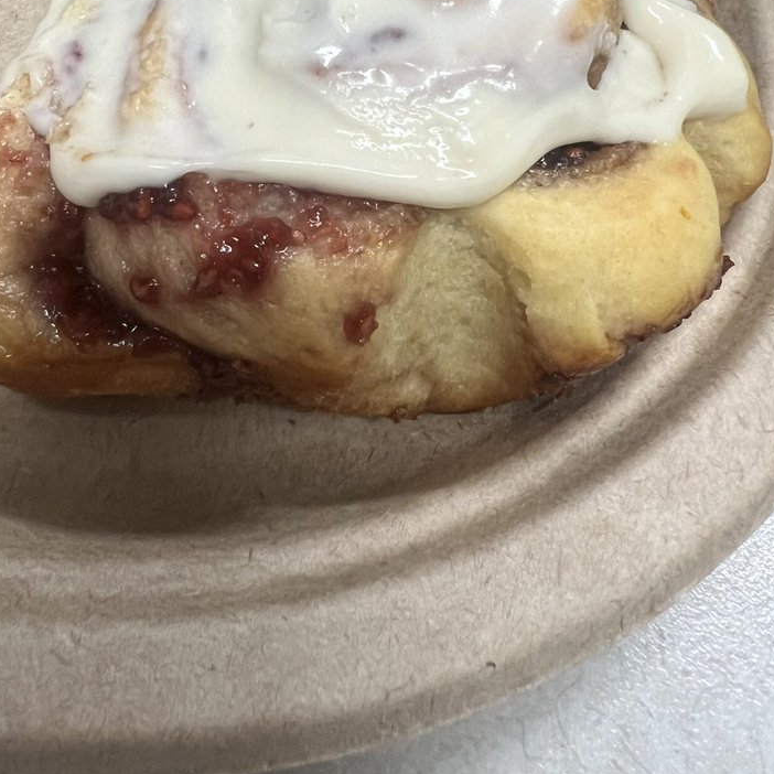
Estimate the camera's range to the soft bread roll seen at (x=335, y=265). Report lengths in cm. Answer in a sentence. Looking through the camera, the soft bread roll seen at (x=335, y=265) is about 18.1 cm away.
